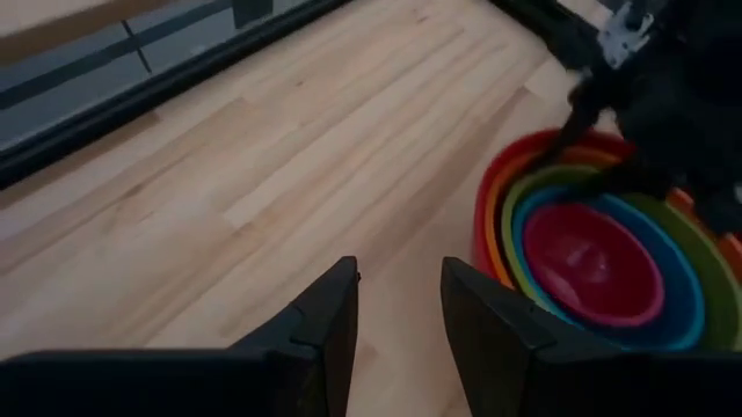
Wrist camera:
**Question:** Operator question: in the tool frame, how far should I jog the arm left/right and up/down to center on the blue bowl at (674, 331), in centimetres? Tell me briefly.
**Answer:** Go 21.5 centimeters to the right and 12.4 centimeters down.

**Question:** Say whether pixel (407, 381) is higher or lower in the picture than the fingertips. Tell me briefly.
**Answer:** Pixel (407, 381) is lower in the picture.

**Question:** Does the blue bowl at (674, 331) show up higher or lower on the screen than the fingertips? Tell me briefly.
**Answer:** The blue bowl at (674, 331) is lower in the picture.

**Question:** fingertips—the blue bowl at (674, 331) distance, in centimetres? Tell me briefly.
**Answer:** 28.3 centimeters from the fingertips.

